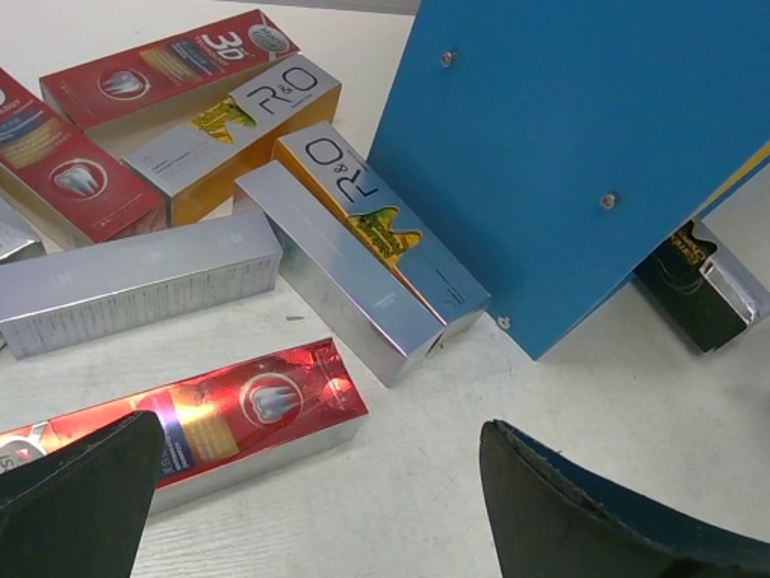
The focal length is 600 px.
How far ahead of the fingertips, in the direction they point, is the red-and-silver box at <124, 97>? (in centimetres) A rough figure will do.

32 centimetres

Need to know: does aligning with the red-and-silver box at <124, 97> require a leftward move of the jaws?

yes

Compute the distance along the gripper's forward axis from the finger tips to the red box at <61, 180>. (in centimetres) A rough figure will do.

24 centimetres

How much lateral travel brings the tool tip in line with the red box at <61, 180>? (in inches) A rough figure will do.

left 7 inches

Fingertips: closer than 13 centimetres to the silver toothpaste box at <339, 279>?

no

